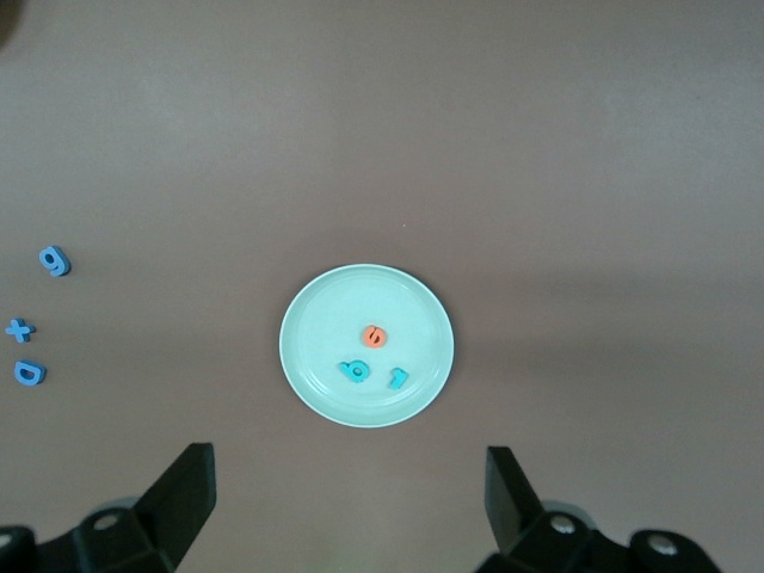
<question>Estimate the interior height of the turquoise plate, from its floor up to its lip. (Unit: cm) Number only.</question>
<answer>2</answer>
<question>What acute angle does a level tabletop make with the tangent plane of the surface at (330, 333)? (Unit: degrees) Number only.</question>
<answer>2</answer>
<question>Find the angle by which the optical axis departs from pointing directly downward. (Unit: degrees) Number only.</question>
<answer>14</answer>
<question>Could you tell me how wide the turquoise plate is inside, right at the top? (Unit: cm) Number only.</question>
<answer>19</answer>
